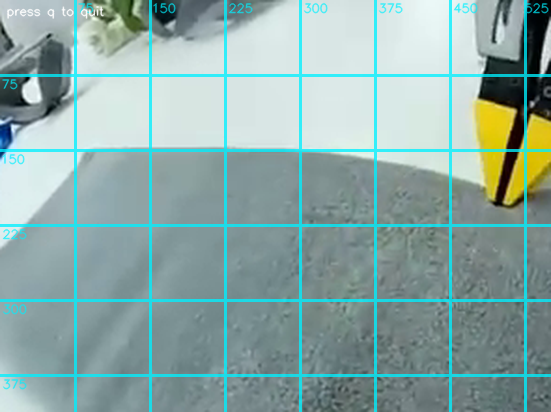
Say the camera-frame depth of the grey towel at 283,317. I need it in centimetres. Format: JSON {"value_cm": 15.4}
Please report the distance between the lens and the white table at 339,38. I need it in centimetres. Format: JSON {"value_cm": 39.1}
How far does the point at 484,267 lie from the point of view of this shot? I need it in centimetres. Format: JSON {"value_cm": 14.7}
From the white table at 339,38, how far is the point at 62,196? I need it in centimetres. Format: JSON {"value_cm": 30.2}
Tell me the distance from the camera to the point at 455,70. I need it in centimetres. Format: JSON {"value_cm": 29.2}
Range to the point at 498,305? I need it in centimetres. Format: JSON {"value_cm": 13.3}
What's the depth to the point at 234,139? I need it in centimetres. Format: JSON {"value_cm": 28.4}
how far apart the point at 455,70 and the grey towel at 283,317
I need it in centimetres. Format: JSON {"value_cm": 25.4}
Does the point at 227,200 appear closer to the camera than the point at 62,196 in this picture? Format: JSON {"value": true}
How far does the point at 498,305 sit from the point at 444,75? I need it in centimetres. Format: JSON {"value_cm": 21.8}
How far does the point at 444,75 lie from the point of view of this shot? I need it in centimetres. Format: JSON {"value_cm": 28.8}
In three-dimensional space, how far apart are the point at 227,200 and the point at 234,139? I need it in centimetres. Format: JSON {"value_cm": 7.7}
